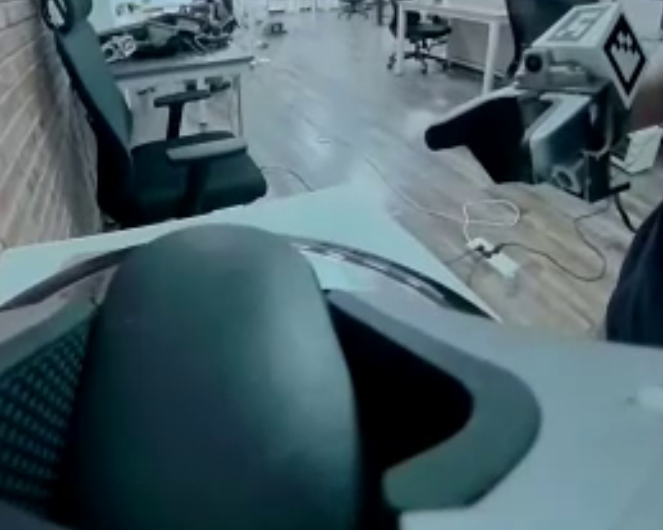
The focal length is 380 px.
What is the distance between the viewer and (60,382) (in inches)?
3.47

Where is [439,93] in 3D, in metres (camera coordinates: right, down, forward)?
(1.044, -1.464, 3.371)

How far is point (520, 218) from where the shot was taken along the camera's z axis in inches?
78.79

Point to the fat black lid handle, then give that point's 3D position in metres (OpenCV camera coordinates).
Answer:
(221, 431), at (-0.022, 0.037, 0.086)

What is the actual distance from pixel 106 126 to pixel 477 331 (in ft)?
3.634

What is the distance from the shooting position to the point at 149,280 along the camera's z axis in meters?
0.104

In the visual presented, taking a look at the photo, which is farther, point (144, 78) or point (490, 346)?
point (144, 78)

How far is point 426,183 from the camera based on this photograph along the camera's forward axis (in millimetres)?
2241

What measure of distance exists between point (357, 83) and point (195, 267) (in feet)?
12.490

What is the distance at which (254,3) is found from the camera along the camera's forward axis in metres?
4.557

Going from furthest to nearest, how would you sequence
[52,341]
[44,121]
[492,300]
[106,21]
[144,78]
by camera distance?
[106,21], [492,300], [144,78], [44,121], [52,341]

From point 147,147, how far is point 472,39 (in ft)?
11.744

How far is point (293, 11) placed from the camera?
4835 millimetres

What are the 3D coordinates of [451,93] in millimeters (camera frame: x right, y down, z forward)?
(1165, -1460, 3380)

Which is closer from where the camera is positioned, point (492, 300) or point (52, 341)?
point (52, 341)

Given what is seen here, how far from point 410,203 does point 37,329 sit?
6.843ft

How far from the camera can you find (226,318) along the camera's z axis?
10.2 centimetres

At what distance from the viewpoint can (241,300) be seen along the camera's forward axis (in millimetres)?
106
